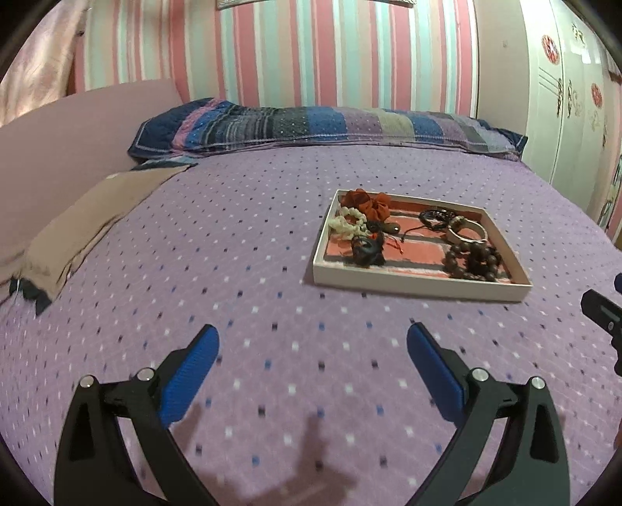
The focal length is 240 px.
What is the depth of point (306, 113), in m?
1.012
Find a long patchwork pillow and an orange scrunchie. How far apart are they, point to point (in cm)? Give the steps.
Long patchwork pillow: pixel (204, 127), depth ~ 99.5 cm
Orange scrunchie: pixel (374, 208), depth ~ 43.1 cm
Gap in the image plane ~ 85.7 cm
Depth gap = 99.5 - 43.1 = 56.4 cm
Straight-line distance = sqrt(gap in the image plane**2 + depth gap**2) = sqrt(85.7**2 + 56.4**2) = 102.6 cm
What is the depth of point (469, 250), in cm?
33.9
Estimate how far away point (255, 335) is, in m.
0.253
